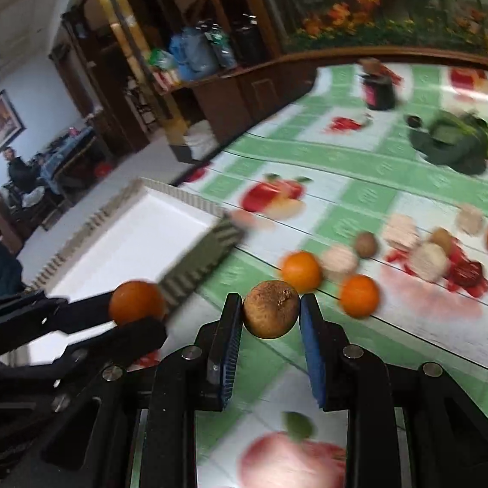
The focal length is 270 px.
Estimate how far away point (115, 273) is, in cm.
29.0
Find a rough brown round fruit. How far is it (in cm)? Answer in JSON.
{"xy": [270, 315], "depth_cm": 11.0}
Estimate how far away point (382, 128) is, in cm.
35.3
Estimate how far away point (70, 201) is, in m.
2.979
